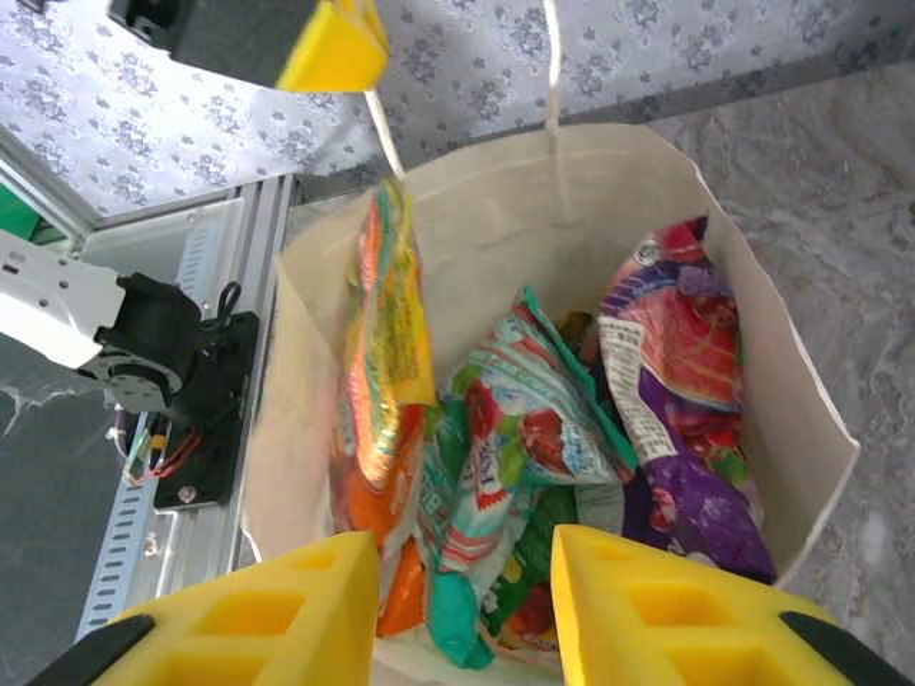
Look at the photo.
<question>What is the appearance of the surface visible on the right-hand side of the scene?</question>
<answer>It is a grey surface with a marbled pattern.</answer>
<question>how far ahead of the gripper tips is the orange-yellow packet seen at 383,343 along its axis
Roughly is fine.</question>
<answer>3 inches.</answer>
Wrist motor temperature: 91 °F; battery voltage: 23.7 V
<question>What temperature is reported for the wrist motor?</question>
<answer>The wrist motor temperature is reported as 91 °F.</answer>
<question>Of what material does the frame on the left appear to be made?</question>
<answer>Metal, probably aluminium</answer>
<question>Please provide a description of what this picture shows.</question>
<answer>Yellow gripper fingers are positioned over an open, pale bag containing several colourful packets, with part of a robotic arm and a metal frame visible on the left.</answer>
